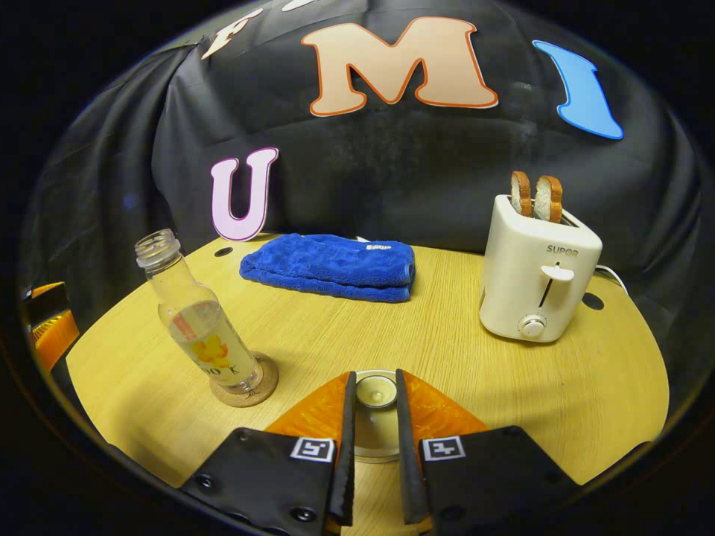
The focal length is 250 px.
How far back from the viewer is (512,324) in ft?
0.785

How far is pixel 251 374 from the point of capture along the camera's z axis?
8.50 inches

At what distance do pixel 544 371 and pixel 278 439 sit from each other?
288mm

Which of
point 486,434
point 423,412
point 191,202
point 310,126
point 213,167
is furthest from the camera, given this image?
point 191,202

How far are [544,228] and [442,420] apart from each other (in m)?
0.227

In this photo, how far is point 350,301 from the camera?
0.380 metres

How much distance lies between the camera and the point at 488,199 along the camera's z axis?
0.420 m

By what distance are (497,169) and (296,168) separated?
0.492m

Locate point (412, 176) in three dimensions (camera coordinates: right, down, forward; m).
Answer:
(0.114, -0.227, 0.475)

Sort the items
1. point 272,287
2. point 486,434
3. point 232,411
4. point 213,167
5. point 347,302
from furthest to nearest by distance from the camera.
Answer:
point 213,167, point 272,287, point 347,302, point 232,411, point 486,434

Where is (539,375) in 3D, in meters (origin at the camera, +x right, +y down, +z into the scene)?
(0.207, 0.141, 0.190)

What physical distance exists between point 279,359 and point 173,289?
173 mm

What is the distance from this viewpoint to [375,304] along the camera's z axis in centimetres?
36.7

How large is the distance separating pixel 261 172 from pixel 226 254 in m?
0.285

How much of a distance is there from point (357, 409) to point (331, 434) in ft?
0.136

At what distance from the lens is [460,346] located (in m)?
0.264

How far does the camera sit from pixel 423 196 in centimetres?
49.1

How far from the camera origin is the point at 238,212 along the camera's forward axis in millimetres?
749

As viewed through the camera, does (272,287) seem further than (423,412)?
Yes

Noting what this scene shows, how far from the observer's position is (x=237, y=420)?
181 millimetres

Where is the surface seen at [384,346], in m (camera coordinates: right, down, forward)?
(0.033, 0.111, 0.282)

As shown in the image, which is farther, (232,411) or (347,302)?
(347,302)

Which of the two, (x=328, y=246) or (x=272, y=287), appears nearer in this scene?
(x=272, y=287)
